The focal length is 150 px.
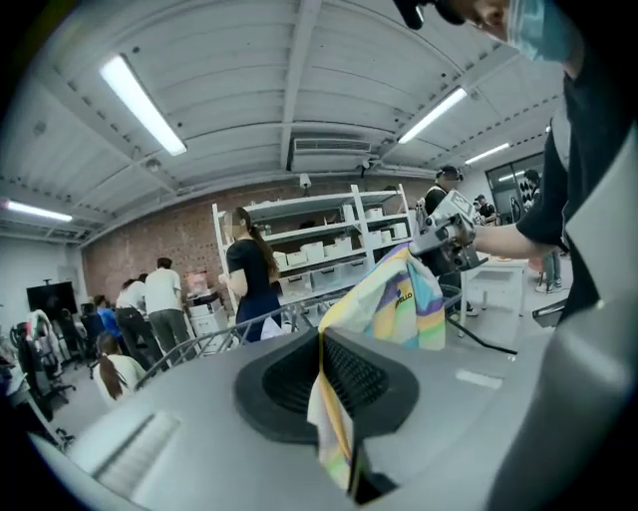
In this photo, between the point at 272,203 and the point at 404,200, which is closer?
the point at 272,203

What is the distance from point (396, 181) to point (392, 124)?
151.6 cm

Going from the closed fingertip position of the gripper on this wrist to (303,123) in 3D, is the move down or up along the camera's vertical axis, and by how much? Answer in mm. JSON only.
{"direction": "up", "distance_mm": 1669}

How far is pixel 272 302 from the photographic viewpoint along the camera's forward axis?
0.972m

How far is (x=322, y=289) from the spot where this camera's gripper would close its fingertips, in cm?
193.8

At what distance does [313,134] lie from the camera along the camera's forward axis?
1.910 metres

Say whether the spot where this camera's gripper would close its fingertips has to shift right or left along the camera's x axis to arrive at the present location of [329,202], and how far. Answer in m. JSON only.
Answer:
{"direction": "right", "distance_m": 0.179}

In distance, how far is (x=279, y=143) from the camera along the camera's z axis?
6.504 ft

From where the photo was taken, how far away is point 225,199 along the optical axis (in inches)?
89.26

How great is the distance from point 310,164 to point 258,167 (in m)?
0.936

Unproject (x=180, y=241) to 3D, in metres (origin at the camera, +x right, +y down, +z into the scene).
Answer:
(-2.348, -0.231, 2.052)

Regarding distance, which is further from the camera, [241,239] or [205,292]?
[205,292]

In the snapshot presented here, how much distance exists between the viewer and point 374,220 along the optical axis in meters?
2.220

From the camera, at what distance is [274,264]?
1.082 meters

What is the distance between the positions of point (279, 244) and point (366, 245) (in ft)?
4.552

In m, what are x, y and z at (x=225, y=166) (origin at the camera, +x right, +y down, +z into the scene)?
(-1.574, -1.520, 2.126)

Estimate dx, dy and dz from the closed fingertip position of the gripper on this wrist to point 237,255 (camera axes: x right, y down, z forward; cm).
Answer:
(-49.3, -5.0, 74.2)

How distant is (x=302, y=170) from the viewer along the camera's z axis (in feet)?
8.035

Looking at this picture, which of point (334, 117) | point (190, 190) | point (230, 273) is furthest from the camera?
point (190, 190)

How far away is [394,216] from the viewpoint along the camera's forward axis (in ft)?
7.559

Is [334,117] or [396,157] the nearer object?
[334,117]

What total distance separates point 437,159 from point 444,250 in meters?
4.717

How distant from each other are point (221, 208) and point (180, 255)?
109.9 centimetres

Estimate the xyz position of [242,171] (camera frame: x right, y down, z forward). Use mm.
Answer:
(-1331, -1488, 2316)

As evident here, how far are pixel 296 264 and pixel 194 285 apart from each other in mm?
1445

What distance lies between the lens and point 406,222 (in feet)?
8.035

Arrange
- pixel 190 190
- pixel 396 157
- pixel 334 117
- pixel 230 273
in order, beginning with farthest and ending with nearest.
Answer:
pixel 396 157 > pixel 190 190 > pixel 334 117 > pixel 230 273
